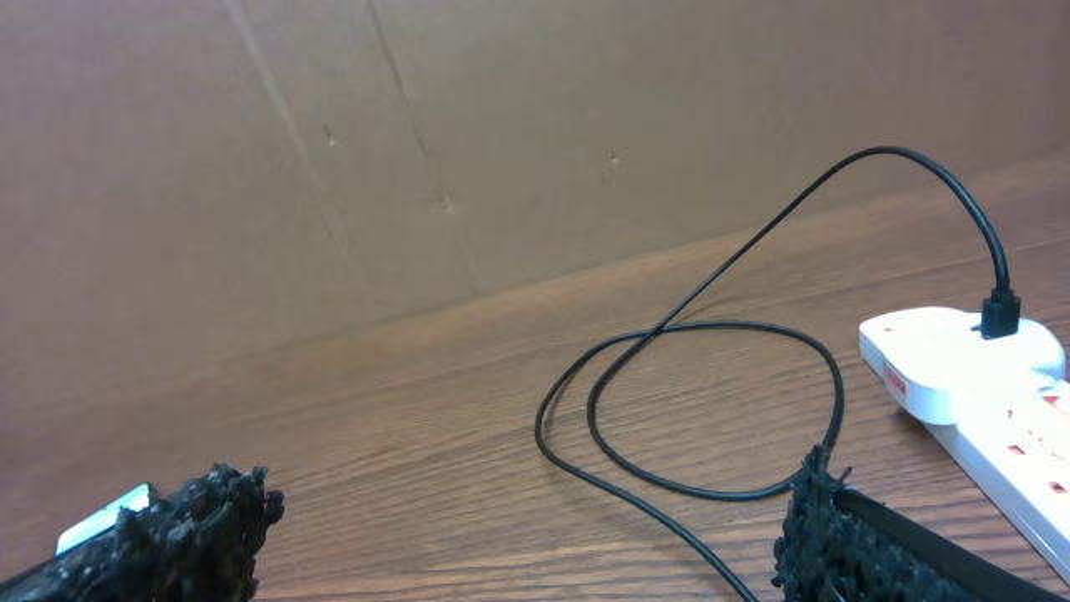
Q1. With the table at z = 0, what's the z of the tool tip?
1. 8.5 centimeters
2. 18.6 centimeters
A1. 2. 18.6 centimeters

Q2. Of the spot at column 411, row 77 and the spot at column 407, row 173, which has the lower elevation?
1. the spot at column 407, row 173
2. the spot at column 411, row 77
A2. 1. the spot at column 407, row 173

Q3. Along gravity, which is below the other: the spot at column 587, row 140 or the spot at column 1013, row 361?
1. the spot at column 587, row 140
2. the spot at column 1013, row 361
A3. 2. the spot at column 1013, row 361

